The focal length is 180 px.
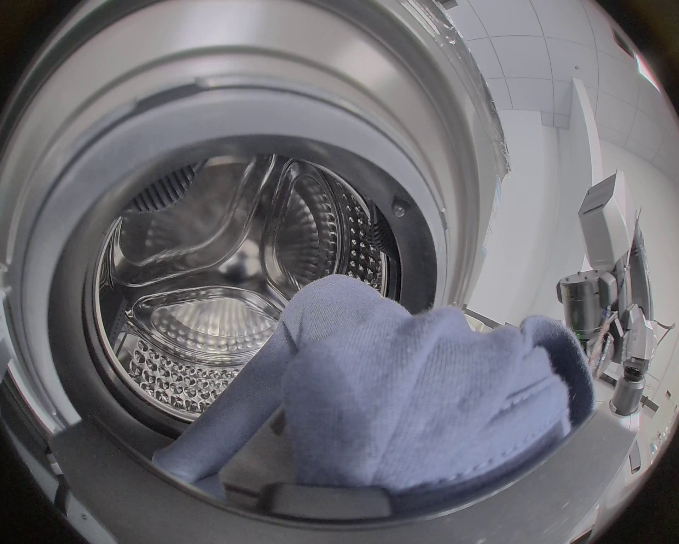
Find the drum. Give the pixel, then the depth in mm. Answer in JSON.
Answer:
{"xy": [213, 283], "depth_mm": 302}

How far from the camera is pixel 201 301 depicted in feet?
1.01

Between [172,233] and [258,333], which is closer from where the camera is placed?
[172,233]

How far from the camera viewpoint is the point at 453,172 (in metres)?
0.13

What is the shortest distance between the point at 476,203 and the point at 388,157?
14.8 centimetres

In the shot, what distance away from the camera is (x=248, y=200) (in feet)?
0.97

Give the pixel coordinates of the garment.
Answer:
(425, 396)

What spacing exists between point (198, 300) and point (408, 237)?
0.38 m

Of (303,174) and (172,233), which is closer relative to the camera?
(172,233)

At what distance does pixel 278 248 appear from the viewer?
356mm

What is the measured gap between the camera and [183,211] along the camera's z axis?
0.25 meters

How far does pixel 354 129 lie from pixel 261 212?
293mm

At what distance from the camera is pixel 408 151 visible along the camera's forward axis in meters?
0.09

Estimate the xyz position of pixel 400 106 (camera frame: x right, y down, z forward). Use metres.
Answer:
(0.035, -0.096, 0.081)

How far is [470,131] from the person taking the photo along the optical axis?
11.3 cm

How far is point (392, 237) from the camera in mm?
174

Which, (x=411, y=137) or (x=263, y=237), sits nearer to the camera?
(x=411, y=137)

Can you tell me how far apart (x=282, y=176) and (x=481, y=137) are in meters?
0.33

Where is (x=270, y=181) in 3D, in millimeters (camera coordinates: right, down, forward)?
(-130, -168, 313)
